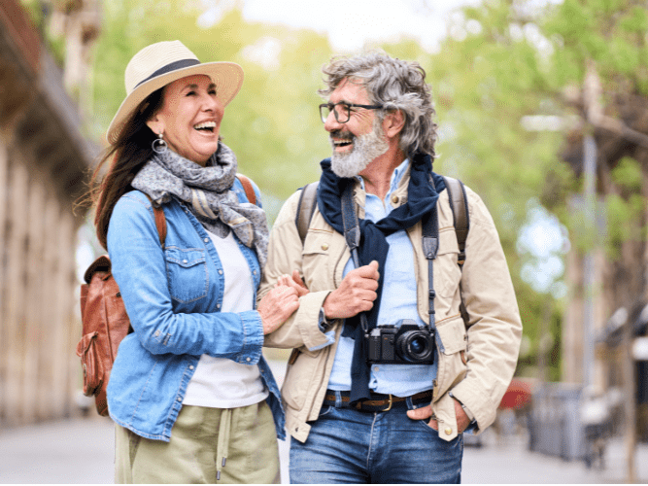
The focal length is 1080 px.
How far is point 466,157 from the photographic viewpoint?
87.3 ft

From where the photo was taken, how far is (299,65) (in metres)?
37.8

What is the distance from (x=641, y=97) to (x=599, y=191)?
658 inches

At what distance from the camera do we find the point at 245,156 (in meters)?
31.6

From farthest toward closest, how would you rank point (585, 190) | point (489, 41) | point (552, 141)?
point (552, 141)
point (585, 190)
point (489, 41)

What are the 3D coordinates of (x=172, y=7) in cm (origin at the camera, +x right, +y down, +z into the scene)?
(-417, -648, 2967)

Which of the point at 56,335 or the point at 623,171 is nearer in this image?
the point at 623,171

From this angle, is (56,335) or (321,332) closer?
(321,332)

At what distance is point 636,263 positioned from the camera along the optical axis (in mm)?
15858

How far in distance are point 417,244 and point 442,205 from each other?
0.18m

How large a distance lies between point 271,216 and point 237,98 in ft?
16.7

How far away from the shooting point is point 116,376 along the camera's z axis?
3.51 meters

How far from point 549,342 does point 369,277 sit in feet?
179

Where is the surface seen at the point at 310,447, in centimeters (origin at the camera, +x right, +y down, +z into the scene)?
(-5, 71, 374)

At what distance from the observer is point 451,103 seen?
21.7m

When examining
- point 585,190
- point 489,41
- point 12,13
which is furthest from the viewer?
point 585,190

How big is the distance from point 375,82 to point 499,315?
93 cm

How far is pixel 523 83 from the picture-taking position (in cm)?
1350

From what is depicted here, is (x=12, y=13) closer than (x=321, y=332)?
No

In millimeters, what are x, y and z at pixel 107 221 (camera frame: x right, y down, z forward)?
(-754, -76, 3751)

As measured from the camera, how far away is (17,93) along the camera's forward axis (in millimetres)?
22634

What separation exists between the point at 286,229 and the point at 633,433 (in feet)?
37.9

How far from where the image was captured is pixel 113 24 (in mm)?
30599
